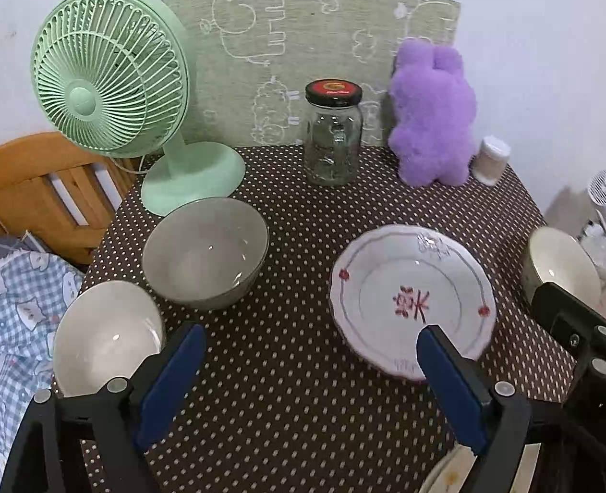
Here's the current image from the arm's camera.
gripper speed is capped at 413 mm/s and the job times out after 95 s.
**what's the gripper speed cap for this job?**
the gripper speed is capped at 413 mm/s.

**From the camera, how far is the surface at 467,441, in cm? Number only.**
6.1

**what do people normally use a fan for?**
it's used to blow air around and keep people cool.

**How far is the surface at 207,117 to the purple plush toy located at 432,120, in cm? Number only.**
35.7

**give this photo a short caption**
robot gripper over a dotted table

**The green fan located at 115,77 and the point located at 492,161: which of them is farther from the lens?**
point located at 492,161

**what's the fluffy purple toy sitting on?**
the dotted tablecloth

